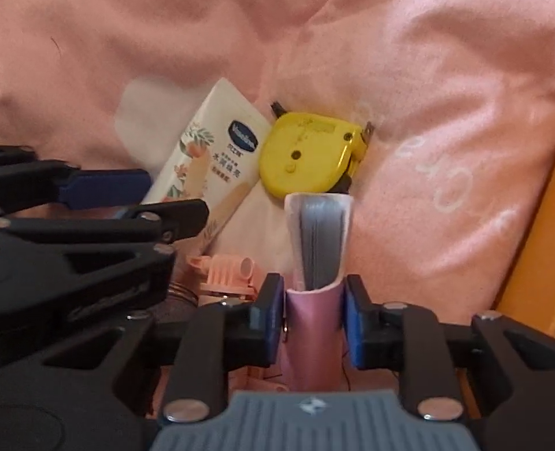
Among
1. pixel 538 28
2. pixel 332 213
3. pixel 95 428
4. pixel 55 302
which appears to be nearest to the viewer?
pixel 95 428

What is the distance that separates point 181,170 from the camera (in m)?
0.207

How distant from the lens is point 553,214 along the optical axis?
154mm

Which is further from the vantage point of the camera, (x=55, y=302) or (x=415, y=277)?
(x=415, y=277)

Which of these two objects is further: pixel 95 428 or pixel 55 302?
pixel 55 302

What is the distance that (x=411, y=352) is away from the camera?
0.253 feet

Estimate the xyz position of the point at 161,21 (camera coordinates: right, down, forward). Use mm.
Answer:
(-67, -112, 216)

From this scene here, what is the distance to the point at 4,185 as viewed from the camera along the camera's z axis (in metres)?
0.148

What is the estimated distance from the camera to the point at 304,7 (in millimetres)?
237

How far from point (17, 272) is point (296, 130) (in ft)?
0.535

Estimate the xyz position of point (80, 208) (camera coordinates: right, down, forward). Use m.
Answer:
(-0.091, -0.006, 0.185)

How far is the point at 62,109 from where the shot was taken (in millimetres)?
189

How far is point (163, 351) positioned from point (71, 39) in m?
0.178

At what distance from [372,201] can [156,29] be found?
0.488 ft

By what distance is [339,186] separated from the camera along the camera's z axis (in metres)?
0.212

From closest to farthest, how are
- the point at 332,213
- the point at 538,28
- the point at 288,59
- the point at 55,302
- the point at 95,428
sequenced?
the point at 95,428 < the point at 55,302 < the point at 332,213 < the point at 538,28 < the point at 288,59

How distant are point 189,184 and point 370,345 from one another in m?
0.141

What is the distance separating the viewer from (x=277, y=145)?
0.227 m

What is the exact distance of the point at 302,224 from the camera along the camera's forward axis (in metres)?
0.140

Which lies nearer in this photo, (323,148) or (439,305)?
(439,305)

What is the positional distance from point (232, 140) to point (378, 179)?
0.253 feet

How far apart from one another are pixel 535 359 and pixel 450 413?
29 mm

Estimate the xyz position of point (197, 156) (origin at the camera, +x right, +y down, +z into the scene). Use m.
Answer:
(-0.040, -0.033, 0.210)
